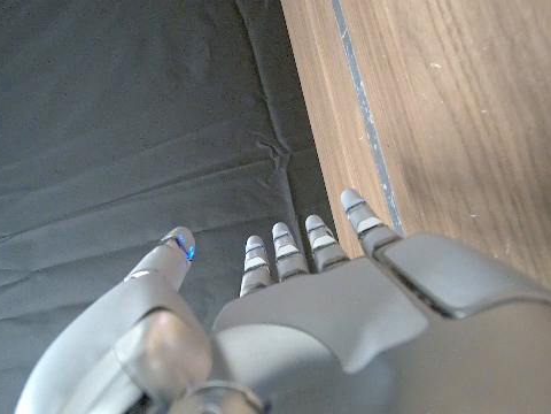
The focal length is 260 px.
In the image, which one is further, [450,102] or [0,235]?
[0,235]

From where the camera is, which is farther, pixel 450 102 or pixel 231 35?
pixel 231 35

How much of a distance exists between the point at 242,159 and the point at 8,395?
1.977ft

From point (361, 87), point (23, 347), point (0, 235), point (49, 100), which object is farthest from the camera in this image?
point (49, 100)

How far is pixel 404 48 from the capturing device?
19.1 centimetres

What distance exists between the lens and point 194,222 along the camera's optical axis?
0.493 meters

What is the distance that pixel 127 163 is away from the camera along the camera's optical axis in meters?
0.522

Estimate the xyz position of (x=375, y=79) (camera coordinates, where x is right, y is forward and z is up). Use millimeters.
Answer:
(88, 239, 103)

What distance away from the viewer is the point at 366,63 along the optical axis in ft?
0.824

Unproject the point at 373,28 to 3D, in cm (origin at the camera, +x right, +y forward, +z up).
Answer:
(8.1, 22.5, 13.7)

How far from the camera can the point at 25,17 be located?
2.034 ft

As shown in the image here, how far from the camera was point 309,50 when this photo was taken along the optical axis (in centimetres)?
43.1

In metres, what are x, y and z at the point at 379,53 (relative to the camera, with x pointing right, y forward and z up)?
(0.085, 0.225, 0.117)

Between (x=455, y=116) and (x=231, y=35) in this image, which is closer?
(x=455, y=116)

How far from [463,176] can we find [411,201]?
0.211 feet

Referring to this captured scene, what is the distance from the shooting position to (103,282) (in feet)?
1.538

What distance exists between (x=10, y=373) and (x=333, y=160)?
0.696 metres

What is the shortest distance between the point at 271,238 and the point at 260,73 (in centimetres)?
33.2

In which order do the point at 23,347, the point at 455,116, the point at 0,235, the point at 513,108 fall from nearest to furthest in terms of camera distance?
the point at 513,108
the point at 455,116
the point at 23,347
the point at 0,235

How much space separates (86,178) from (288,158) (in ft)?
1.420

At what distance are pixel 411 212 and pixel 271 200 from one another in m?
0.303

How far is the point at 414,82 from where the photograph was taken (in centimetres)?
18.6

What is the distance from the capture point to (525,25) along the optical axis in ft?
0.372
